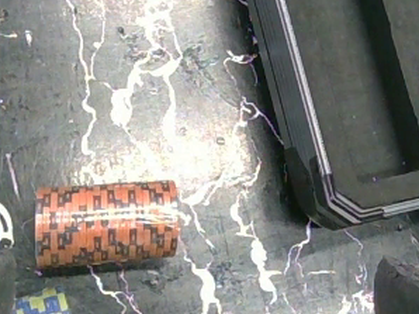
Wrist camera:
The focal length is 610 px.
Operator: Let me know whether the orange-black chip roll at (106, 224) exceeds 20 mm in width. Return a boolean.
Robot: true
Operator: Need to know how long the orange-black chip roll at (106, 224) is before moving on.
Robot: 67 mm
